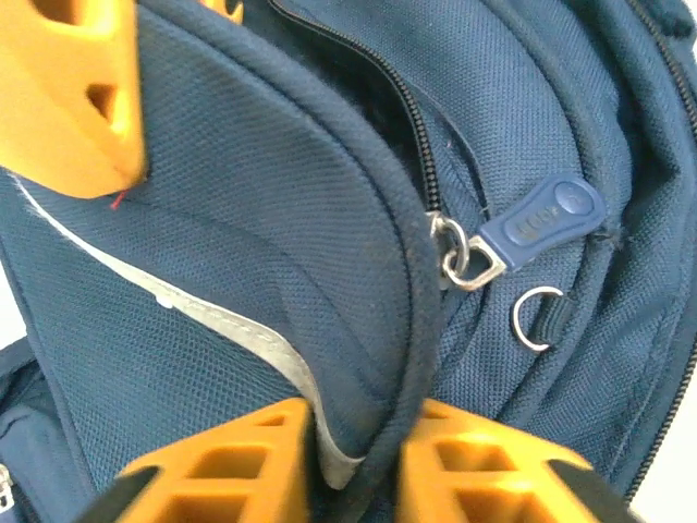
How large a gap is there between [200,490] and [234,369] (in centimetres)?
3.8

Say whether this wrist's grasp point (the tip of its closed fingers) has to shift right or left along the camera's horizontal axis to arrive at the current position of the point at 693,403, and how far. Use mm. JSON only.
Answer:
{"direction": "right", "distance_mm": 120}

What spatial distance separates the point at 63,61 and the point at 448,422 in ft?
0.261

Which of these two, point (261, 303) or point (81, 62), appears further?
point (261, 303)

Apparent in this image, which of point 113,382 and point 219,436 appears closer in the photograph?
point 219,436

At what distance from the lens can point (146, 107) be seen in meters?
0.068

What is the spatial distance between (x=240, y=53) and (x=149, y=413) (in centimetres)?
8.0

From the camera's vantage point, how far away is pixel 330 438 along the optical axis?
0.079 metres

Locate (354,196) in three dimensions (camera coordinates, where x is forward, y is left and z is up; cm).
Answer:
(6.7, -0.2, 1.0)

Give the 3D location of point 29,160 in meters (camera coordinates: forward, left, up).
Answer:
(0.062, 0.047, 0.015)

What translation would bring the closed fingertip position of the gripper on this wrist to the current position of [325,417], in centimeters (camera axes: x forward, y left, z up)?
(-1.2, 0.4, 0.4)

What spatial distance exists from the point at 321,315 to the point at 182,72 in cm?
4.7

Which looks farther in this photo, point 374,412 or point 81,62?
point 374,412

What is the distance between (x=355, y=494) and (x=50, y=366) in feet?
0.279

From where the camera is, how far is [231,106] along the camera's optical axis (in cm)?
6.6

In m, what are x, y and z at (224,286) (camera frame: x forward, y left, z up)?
(0.092, 0.026, -0.006)

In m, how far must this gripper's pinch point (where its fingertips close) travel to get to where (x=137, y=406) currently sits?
0.049

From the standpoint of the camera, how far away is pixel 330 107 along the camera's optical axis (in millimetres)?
65

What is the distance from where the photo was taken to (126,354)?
0.101 m

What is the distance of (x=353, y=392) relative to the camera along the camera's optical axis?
7.8cm

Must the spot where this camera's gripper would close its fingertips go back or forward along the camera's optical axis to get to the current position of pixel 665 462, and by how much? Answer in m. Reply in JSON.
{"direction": "forward", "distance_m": 0.051}

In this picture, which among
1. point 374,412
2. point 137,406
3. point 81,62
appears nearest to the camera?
point 81,62

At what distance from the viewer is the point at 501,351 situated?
0.317 feet

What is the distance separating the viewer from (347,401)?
79 millimetres

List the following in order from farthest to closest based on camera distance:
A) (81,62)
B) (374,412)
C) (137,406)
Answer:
1. (137,406)
2. (374,412)
3. (81,62)

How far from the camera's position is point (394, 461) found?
0.069 m

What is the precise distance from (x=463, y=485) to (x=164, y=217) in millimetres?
71
